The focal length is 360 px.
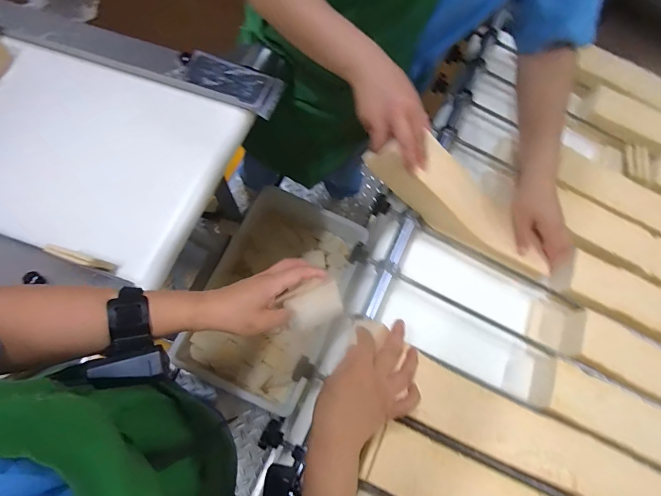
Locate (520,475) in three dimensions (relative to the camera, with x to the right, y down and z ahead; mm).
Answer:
(245, 295, 469)

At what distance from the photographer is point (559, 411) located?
19.53 inches

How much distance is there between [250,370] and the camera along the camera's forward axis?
1086mm

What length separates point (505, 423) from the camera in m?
0.487

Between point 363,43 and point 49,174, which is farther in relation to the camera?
point 49,174

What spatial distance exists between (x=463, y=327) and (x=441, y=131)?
0.329 meters

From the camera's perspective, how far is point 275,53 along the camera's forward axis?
0.712 metres

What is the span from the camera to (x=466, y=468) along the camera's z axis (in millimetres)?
454

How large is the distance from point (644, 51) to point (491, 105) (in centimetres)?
183.9

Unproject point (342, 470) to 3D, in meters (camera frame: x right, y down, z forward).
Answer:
(0.011, 0.224, 0.360)

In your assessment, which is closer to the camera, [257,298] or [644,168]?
[257,298]

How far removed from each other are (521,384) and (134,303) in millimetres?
561

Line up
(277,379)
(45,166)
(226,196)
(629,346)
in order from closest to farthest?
1. (629,346)
2. (45,166)
3. (277,379)
4. (226,196)

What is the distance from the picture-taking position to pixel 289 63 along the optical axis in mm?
725

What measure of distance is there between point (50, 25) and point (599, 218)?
3.325 ft

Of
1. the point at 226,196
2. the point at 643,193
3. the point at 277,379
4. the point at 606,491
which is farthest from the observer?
the point at 226,196

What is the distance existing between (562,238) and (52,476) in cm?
66.1

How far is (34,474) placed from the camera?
0.625 ft

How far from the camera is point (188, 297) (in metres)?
0.385

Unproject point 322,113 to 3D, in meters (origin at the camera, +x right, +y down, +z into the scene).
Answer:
(-0.018, -0.290, 0.792)

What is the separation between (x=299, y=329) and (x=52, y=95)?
0.844 metres

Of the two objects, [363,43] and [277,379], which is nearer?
[363,43]

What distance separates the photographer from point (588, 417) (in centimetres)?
48.8
